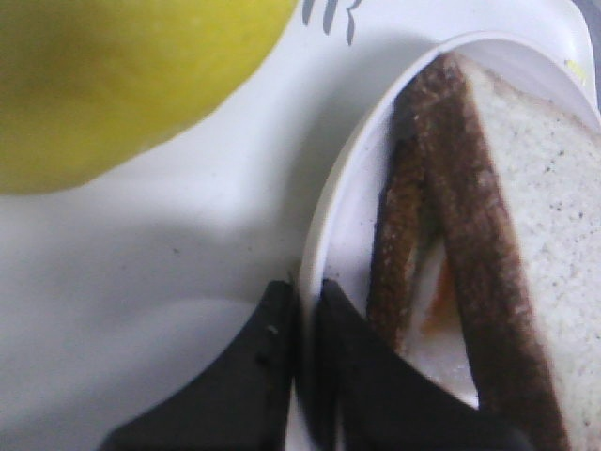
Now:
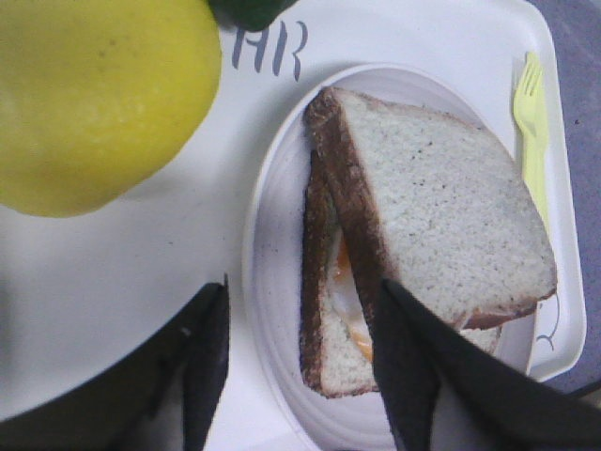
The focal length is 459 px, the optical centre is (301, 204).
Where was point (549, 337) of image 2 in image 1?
hidden
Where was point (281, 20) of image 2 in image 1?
out of view
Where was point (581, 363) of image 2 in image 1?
out of view
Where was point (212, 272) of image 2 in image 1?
[232, 297]
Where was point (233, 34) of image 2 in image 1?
out of view
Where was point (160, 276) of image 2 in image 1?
[156, 302]
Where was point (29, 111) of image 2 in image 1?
out of view
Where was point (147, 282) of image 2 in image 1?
[137, 311]
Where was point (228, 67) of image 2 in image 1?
hidden
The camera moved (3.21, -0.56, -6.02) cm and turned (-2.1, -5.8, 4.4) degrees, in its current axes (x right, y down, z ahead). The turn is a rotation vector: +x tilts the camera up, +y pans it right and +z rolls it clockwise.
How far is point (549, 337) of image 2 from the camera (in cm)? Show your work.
Match in image 1: hidden, so can't triangulate
Depth by eye ~ 33.8 cm
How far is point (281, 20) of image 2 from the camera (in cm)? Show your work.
Match in image 1: out of view, so can't triangulate
Depth by eye ~ 22.2 cm
